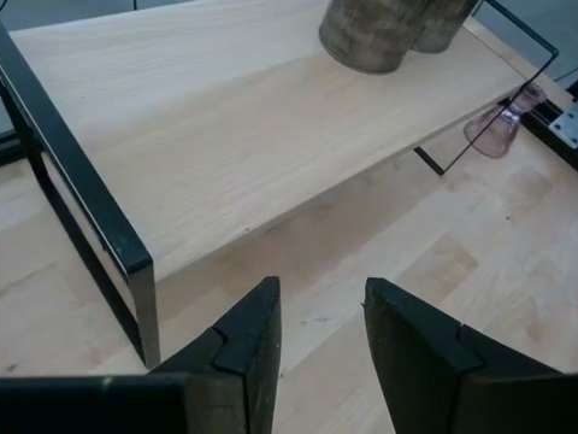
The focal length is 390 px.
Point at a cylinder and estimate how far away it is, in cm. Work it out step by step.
Location: (370, 28)
Edges: (319, 36), (414, 36)
Size in pixels = 414 - 319 = 95 px
Real size: about 7.4 cm
Depth = focal length * real size / size in pixels = 390 * 7.4 / 95 = 30.4 cm
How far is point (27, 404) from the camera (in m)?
0.036
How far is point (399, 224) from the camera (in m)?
0.435
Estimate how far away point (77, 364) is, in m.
0.289
